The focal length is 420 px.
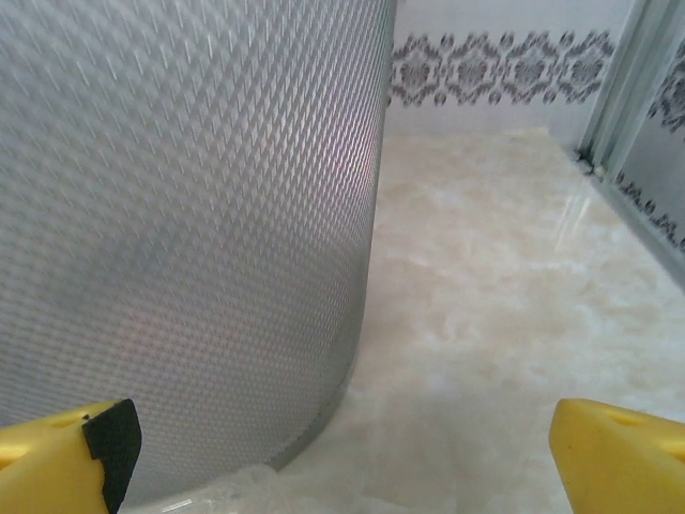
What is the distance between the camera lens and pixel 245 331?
0.13 meters

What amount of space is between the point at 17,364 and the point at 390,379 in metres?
0.19

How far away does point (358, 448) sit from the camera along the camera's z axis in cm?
21.9

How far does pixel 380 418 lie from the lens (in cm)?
23.1

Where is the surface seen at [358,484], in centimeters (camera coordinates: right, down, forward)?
(0.8, 10.9, 20.5)

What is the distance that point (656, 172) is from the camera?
416 mm

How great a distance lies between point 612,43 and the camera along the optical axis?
0.42m

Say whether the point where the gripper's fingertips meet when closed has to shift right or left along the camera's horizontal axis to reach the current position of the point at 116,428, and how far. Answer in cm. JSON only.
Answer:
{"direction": "left", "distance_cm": 4.7}

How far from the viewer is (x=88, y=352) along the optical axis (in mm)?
103

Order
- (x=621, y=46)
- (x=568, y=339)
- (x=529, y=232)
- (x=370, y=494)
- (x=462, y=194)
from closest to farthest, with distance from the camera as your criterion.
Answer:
(x=370, y=494) → (x=568, y=339) → (x=529, y=232) → (x=462, y=194) → (x=621, y=46)

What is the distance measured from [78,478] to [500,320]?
257 millimetres

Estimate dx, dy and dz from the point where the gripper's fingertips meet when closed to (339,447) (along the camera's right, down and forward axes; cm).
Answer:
(-0.2, 6.2, 12.6)

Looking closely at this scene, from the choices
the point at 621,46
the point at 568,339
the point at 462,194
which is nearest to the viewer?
the point at 568,339

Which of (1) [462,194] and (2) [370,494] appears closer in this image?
(2) [370,494]

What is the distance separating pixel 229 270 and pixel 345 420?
0.495ft

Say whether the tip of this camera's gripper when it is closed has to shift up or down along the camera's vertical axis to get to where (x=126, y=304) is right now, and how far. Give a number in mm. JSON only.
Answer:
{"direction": "up", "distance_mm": 25}

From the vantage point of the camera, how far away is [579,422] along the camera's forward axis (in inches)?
3.31

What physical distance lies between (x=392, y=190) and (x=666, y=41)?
291mm

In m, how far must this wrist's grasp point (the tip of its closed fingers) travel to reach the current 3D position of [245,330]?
0.05

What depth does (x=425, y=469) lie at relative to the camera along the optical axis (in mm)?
210

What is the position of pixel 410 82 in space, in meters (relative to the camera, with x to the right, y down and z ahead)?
(0.072, -0.189, 0.444)

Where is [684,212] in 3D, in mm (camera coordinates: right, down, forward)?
(315, -45, 383)

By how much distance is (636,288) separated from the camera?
0.981 feet

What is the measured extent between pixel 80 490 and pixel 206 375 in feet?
0.18

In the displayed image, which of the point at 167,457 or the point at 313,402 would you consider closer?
the point at 167,457

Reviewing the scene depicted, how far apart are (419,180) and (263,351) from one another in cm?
31.1

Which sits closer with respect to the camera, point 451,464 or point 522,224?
point 451,464
